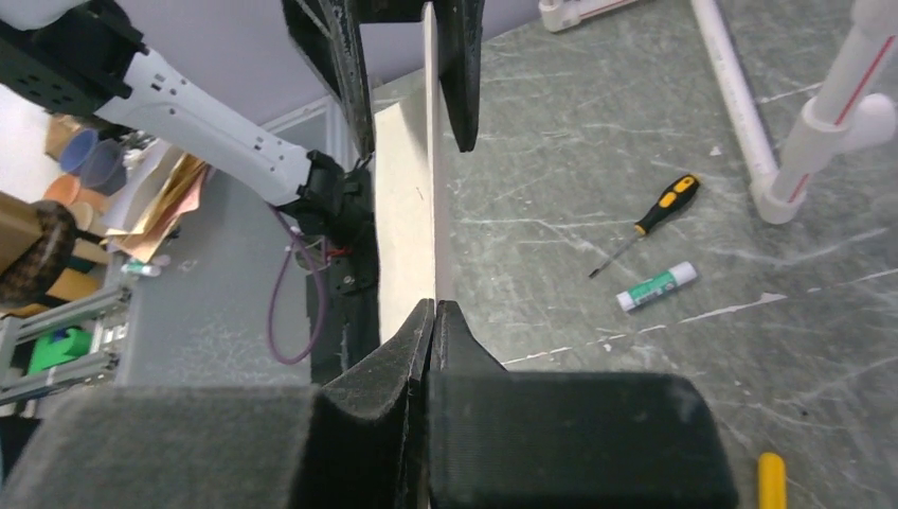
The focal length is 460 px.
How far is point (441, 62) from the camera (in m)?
0.165
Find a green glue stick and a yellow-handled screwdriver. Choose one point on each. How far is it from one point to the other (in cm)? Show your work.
Green glue stick: at (678, 275), depth ≈ 47.5 cm
Yellow-handled screwdriver: at (678, 195), depth ≈ 50.0 cm
Difference in the image plane ≈ 8.6 cm
Depth difference = 50.0 − 47.5 = 2.5 cm
Straight-line distance = √(difference in the image plane² + depth difference²) = √(8.6² + 2.5²) = 9.0 cm
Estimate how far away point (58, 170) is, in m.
2.416
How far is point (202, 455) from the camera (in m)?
0.031
